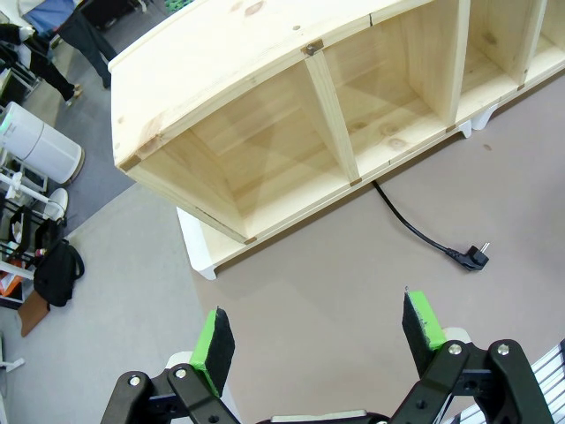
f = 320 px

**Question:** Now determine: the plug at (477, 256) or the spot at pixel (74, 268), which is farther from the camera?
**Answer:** spot at pixel (74, 268)

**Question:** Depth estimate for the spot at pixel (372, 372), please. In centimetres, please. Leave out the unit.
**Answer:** 43.6

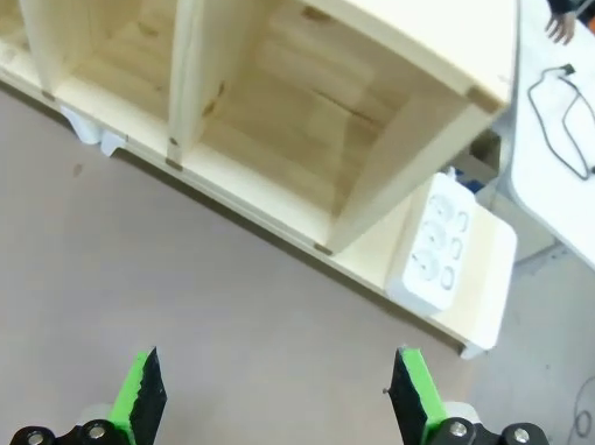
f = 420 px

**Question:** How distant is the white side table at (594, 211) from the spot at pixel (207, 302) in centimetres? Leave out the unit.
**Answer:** 85.6

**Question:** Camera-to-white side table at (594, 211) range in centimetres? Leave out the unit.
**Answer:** 79.8

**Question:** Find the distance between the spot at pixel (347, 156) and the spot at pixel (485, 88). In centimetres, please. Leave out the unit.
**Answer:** 29.6

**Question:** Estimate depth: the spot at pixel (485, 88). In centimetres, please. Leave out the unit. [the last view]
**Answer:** 22.0

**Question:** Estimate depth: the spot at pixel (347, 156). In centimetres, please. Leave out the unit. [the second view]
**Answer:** 51.2

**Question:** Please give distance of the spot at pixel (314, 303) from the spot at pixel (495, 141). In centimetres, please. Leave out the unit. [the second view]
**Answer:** 152.7

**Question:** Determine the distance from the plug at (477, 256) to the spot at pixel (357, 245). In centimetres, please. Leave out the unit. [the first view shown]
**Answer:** 19.3

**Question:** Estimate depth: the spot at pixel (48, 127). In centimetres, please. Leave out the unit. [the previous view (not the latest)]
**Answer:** 190.5

